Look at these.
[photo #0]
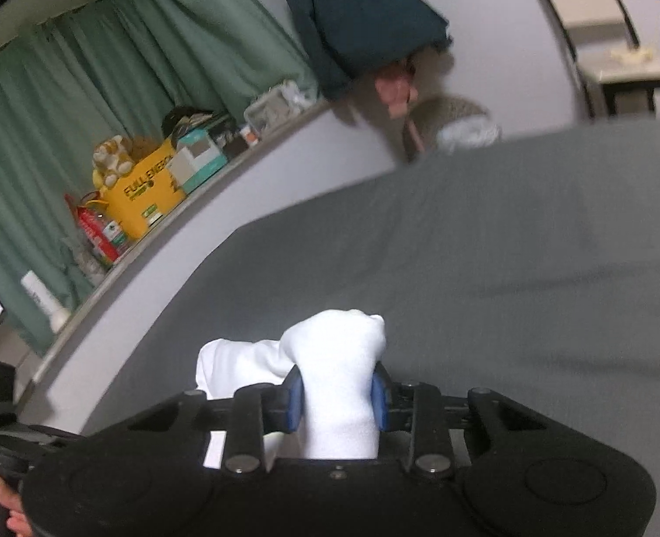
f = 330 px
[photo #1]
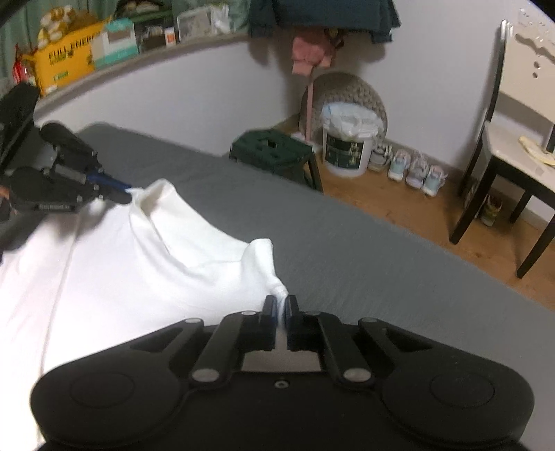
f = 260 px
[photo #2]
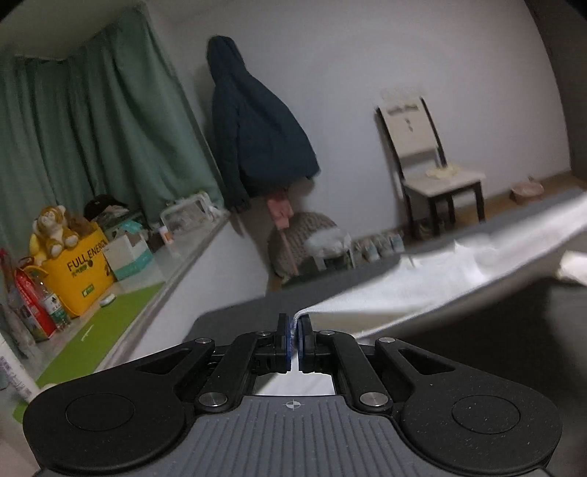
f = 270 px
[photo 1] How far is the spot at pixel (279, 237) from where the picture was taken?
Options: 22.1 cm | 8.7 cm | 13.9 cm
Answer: 22.1 cm
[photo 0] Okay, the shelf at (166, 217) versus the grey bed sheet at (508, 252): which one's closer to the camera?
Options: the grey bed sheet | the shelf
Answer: the grey bed sheet
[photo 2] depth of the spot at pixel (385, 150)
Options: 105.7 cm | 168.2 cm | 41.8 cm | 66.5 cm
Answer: 168.2 cm
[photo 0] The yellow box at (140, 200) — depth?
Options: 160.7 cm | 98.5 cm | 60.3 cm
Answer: 98.5 cm
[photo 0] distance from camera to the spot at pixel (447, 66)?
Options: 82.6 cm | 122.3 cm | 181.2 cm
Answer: 122.3 cm
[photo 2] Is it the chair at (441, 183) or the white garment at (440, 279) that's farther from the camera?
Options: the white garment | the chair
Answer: the chair
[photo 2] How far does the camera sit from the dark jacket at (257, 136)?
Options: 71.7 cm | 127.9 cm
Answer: 127.9 cm
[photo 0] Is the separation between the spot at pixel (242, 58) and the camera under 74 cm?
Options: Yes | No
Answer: No
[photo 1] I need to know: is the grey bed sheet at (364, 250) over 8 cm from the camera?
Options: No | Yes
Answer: Yes
